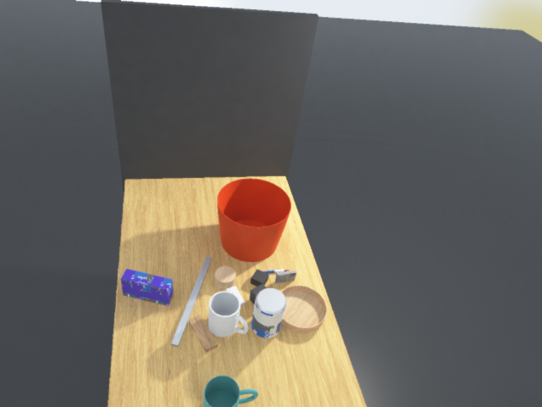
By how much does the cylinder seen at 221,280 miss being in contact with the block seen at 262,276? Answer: 4.1 centimeters
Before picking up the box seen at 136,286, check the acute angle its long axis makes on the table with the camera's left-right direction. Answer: 11°
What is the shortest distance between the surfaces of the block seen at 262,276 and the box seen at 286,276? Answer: 1.9 centimeters
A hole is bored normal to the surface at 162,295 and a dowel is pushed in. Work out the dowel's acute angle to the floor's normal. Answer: 90°
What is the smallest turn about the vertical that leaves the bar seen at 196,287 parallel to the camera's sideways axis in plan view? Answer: 80°
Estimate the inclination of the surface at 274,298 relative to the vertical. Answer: 90°
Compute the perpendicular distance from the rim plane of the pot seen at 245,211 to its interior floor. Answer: 15.1 centimeters
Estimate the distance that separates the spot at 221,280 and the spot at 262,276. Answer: 11.1 centimeters
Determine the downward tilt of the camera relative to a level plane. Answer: 40°
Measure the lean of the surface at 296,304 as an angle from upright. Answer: 90°
